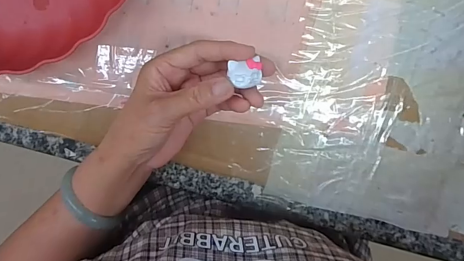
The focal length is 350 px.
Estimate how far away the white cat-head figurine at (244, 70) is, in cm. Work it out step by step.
Endpoints: (226, 72), (262, 72)
Real span ≈ 2.7 cm
Span in pixels = 262 - 226 = 36 px
Distance = focal length * real span / span in pixels = 350 * 2.7 / 36 = 26.3 cm
